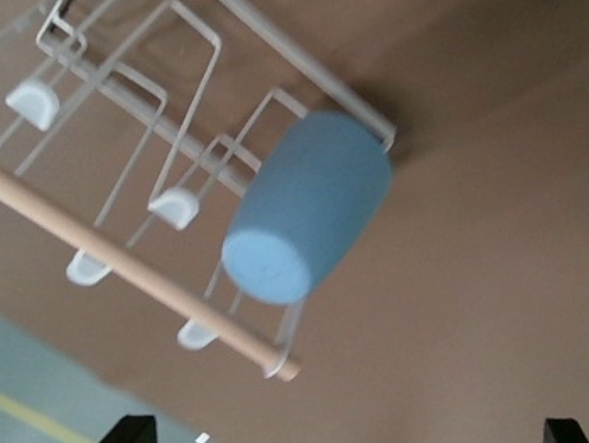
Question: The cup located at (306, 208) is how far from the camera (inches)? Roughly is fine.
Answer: 14 inches

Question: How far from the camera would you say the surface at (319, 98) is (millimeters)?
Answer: 459 millimeters

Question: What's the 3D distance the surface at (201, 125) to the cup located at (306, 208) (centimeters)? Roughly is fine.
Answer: 17 centimeters

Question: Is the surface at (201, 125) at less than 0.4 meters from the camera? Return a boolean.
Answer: false

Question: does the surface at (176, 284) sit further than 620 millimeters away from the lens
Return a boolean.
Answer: false

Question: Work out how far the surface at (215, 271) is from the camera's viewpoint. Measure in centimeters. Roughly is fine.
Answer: 62 centimeters

